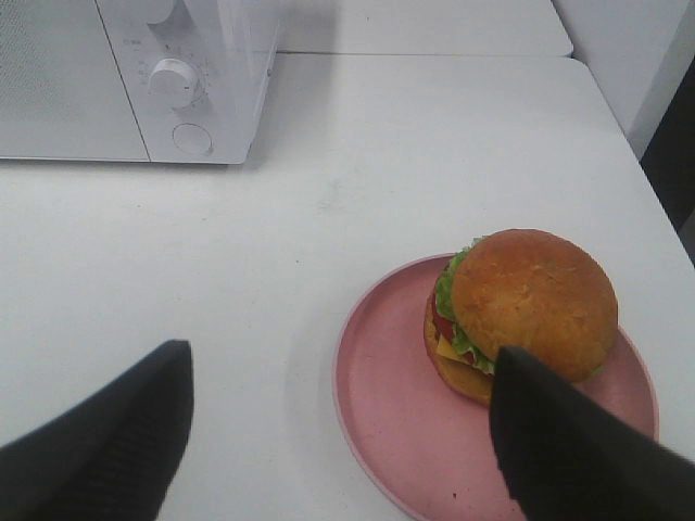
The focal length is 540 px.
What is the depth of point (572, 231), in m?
0.49
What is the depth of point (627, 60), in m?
0.59
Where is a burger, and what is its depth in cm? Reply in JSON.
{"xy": [523, 313], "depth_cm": 31.0}
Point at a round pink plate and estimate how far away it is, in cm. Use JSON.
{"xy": [413, 435], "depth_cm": 35.5}
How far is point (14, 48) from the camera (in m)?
0.45
